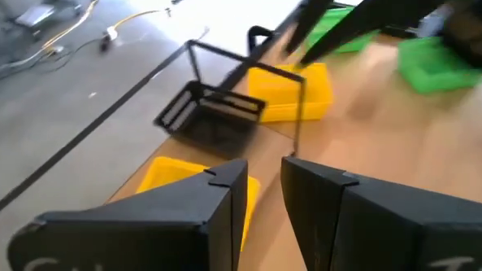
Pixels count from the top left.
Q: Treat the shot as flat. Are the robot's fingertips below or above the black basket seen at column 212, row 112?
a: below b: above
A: a
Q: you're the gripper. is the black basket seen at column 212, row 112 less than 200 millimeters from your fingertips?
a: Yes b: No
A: b
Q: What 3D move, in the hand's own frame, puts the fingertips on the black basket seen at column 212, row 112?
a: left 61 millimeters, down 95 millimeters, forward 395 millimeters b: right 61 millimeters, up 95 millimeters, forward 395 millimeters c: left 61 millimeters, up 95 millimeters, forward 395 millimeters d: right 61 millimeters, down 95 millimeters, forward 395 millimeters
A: a
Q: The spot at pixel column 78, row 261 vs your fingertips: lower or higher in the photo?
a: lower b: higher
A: a
